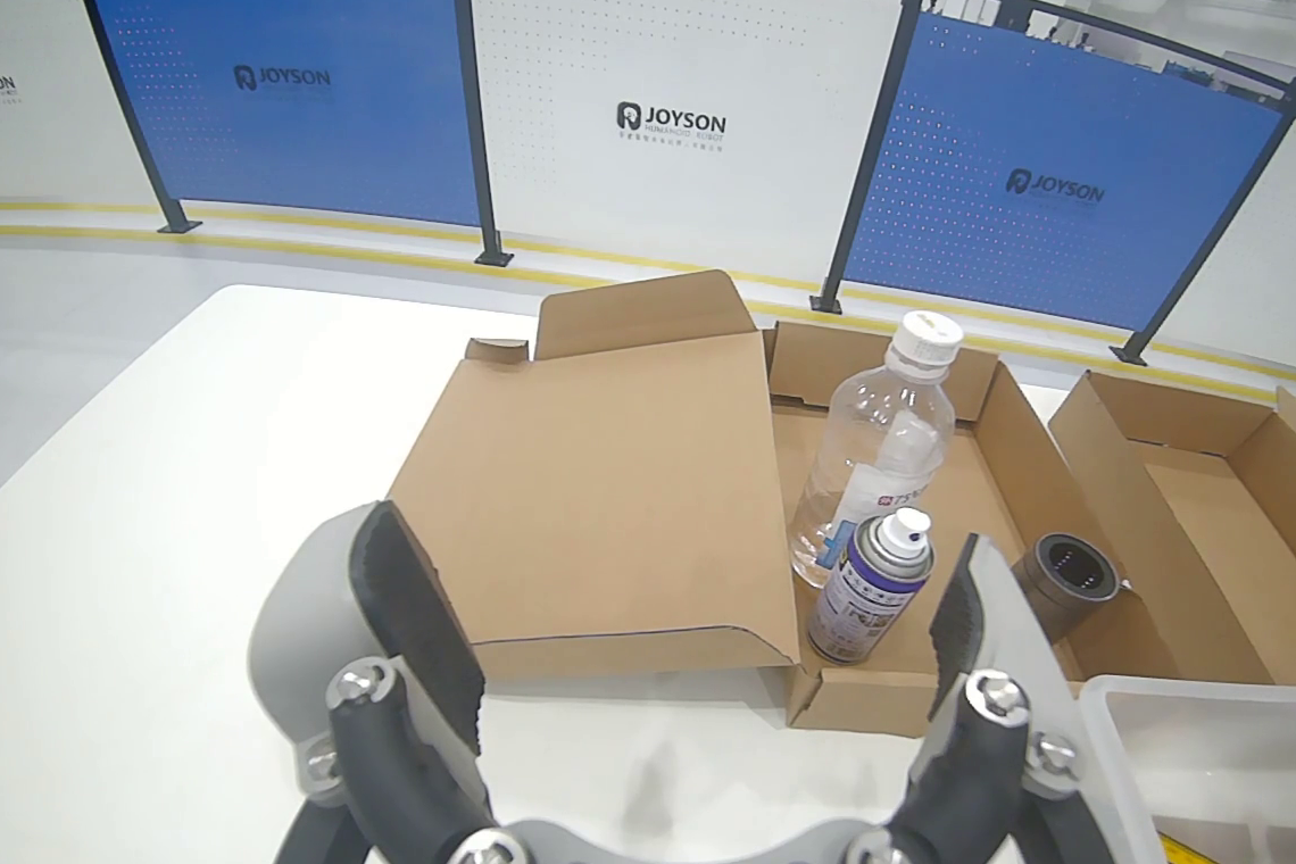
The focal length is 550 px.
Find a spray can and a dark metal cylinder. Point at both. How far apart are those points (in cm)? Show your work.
Spray can: at (887, 561), depth ~ 26.5 cm
Dark metal cylinder: at (1064, 578), depth ~ 32.4 cm
Offset in the image plane ~ 13.3 cm
Depth offset = 32.4 - 26.5 = 5.9 cm
Distance = sqrt(offset in the image plane**2 + depth offset**2) = sqrt(13.3**2 + 5.9**2) = 14.5 cm
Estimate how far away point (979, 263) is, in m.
2.218
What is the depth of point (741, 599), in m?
0.286
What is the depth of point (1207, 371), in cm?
232.6
